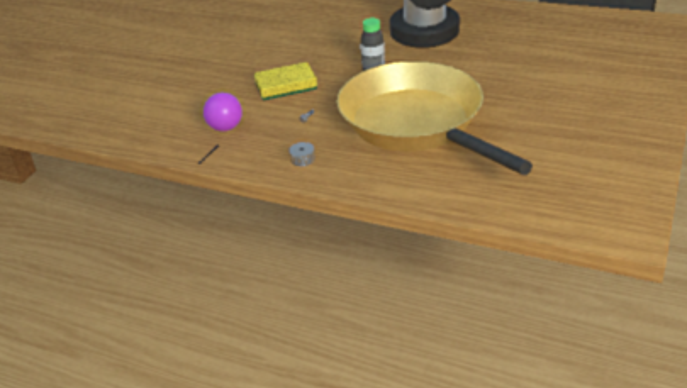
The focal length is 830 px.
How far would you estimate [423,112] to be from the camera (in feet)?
4.682

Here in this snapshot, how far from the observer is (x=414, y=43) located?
1.610 meters

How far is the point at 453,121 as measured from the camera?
1400mm

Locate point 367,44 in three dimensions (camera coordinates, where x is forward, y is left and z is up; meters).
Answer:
(1.505, -0.043, 0.271)

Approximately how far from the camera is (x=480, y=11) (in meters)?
1.726

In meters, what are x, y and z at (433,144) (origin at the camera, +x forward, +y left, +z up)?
(1.337, -0.142, 0.079)

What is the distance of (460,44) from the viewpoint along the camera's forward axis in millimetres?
1617

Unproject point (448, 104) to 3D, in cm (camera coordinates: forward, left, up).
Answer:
(144.3, -18.0, 15.5)

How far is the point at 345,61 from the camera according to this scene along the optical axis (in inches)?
62.88

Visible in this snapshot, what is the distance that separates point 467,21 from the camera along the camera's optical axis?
66.70 inches

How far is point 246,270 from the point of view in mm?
2172

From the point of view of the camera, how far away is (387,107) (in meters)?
1.448
